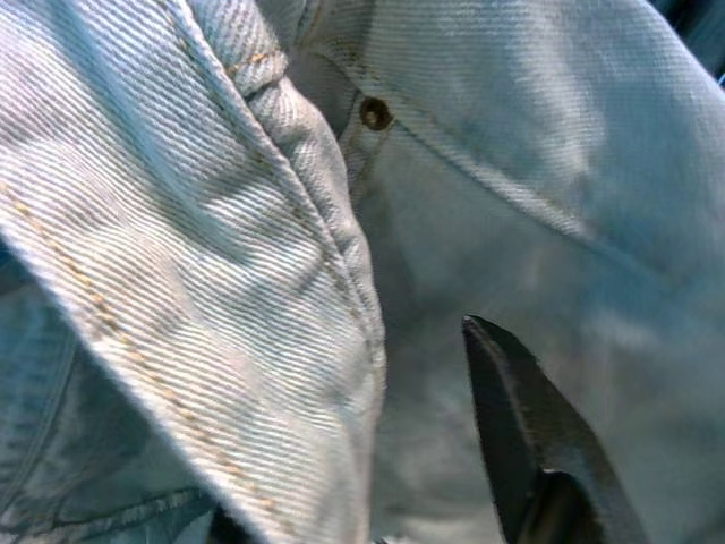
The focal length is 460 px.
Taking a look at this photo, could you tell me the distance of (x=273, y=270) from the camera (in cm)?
7.2

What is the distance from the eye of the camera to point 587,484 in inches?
2.55

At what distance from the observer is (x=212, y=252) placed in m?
0.071

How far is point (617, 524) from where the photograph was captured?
6.3 cm

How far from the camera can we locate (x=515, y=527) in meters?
0.079

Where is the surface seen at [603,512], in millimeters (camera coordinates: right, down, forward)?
(33, 34, 63)

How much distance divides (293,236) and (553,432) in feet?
0.167

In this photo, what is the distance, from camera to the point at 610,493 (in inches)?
2.53

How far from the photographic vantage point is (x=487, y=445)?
3.27 inches

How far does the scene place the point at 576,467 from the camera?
2.63 inches

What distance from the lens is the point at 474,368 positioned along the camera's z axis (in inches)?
3.58

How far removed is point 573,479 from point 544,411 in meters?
0.011

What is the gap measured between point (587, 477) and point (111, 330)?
0.071 meters

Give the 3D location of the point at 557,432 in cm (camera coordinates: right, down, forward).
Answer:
(3.0, 2.6, 7.1)

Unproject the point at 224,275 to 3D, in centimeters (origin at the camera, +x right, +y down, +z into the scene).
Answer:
(-2.2, 0.1, 7.1)
